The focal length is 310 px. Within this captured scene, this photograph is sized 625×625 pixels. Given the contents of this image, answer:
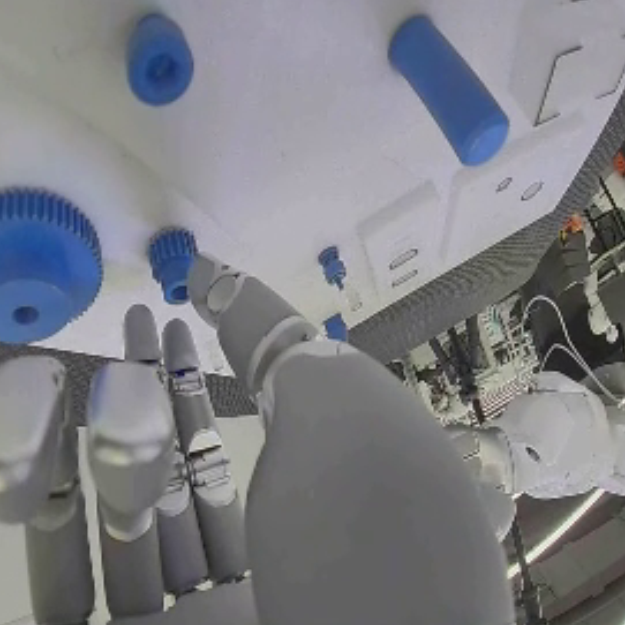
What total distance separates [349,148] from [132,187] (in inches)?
3.55

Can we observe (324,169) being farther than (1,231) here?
Yes

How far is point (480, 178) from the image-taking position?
189 mm

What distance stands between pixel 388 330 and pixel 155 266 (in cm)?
37.4

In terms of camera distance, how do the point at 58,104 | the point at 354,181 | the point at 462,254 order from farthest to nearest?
1. the point at 462,254
2. the point at 354,181
3. the point at 58,104

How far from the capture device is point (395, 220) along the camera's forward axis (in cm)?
19.6

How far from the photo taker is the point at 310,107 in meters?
0.11

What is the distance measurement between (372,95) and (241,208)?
6.7cm

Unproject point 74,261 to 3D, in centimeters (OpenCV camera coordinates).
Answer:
(-8.3, -1.9, 9.2)

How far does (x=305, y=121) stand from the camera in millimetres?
114

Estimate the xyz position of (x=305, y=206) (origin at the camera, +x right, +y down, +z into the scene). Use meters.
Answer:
(-0.003, -0.043, 0.159)

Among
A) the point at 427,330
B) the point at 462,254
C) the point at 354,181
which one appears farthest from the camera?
the point at 427,330

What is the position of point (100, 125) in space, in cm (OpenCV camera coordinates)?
(-6.1, -4.9, 7.7)

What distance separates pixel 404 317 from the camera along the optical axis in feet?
1.40

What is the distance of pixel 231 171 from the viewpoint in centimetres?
12.0

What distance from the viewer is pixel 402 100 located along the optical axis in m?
0.12

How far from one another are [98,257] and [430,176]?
17.7cm

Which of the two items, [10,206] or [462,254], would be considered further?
[462,254]

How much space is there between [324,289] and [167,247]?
5.63 inches

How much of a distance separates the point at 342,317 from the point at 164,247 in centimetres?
21.3

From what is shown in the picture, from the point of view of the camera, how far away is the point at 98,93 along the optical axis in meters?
0.07

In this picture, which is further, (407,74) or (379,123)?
(379,123)

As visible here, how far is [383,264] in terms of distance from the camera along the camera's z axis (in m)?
0.24
